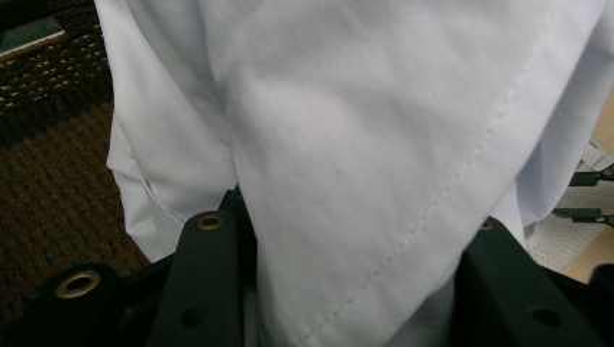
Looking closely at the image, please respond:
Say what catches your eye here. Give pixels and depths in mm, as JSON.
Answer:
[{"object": "fabric", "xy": [362, 145], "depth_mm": 61}]

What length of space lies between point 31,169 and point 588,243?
61.1cm

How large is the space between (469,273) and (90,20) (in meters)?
0.395

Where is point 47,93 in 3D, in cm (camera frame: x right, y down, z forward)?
(-27.7, -8.6, 33.2)

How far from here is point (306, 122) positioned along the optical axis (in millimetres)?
62

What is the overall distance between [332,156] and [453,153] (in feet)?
0.073

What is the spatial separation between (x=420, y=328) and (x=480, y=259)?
0.019 meters

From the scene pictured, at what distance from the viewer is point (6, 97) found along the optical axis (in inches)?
12.26

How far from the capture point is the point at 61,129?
327 mm

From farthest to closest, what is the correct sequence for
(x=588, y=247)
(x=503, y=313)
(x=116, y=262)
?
1. (x=588, y=247)
2. (x=116, y=262)
3. (x=503, y=313)

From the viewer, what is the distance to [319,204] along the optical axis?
0.199ft

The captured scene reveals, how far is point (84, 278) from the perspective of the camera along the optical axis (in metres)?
0.060

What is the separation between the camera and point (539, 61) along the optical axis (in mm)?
58

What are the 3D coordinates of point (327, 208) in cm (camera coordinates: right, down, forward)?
(0.4, 0.7, 6.0)

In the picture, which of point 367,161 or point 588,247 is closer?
point 367,161

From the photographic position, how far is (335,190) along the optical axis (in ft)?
0.197

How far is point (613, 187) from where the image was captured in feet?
1.174

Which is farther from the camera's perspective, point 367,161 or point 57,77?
point 57,77
